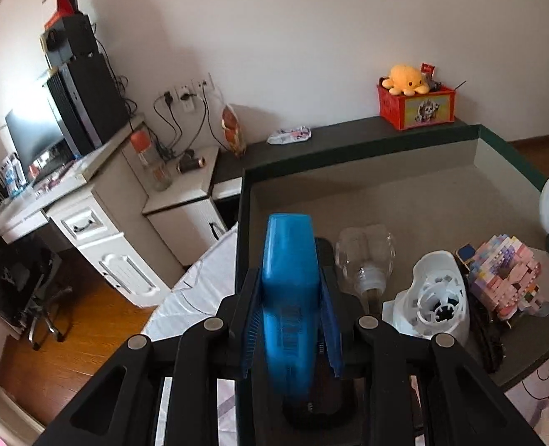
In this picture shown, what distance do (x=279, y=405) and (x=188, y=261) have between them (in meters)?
1.095

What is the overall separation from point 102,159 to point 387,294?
2.975 feet

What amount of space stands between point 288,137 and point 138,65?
30.56 inches

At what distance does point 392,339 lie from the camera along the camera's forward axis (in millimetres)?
67

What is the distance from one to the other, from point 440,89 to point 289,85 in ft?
2.286

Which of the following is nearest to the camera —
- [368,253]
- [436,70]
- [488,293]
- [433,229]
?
[488,293]

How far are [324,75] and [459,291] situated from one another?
110.7 cm

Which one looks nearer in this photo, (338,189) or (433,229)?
(433,229)

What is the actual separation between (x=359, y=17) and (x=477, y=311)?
116.9 cm

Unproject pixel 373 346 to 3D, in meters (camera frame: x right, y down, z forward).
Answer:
(0.029, 0.037, 0.066)

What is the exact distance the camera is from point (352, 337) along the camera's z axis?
2.88 inches

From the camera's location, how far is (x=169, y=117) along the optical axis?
3.381ft

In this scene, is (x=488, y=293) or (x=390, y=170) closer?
(x=488, y=293)

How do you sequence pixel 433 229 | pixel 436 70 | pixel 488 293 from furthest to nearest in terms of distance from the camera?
pixel 436 70 > pixel 433 229 > pixel 488 293

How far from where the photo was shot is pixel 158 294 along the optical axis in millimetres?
1029

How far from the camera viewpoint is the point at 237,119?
108.2cm

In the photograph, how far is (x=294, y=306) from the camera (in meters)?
0.105

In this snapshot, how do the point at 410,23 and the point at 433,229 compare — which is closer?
the point at 433,229

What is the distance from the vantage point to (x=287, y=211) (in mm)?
256

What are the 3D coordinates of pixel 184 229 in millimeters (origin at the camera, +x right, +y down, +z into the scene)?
(-366, 29, 995)

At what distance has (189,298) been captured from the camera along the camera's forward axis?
216mm

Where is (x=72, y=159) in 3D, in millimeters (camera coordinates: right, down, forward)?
(-857, -250, 808)

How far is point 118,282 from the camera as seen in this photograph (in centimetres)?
96.3
